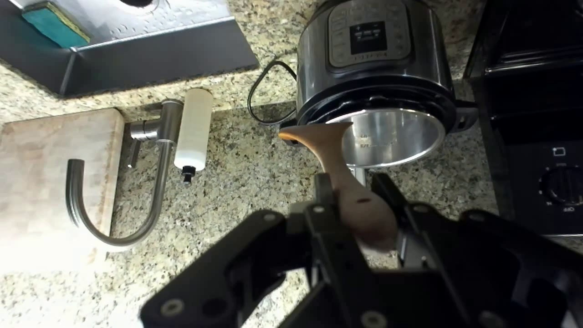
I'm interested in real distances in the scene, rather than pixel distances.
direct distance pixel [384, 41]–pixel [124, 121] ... 0.692 metres.
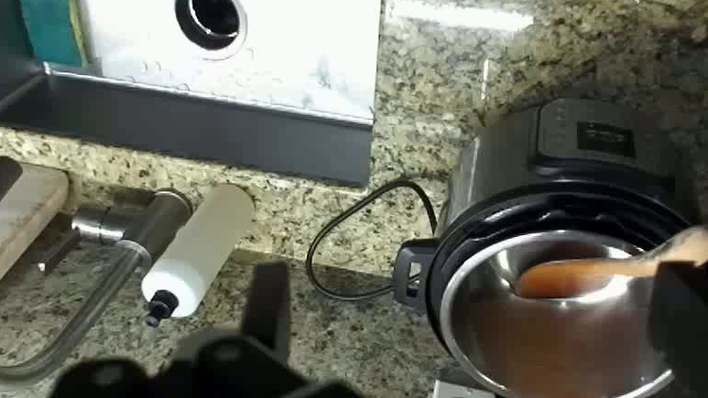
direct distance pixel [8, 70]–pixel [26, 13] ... 0.084 metres.
